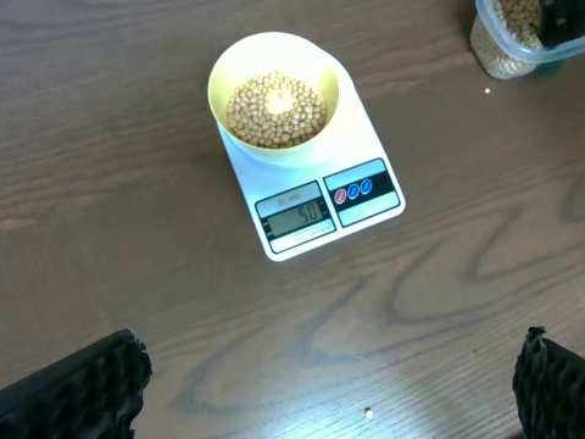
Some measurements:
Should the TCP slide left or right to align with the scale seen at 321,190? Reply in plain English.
Left, as far as I can tell.
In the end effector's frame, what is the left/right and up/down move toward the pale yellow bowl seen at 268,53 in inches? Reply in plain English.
Move the gripper 2.6 in to the left and 1.9 in up.
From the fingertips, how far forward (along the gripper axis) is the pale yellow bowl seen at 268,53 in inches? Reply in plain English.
Around 13.4 in forward.
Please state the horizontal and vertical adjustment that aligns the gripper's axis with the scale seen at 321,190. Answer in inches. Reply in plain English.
The sideways and vertical offset from the gripper's axis to the scale seen at 321,190 is 0.6 in to the left and 3.1 in down.
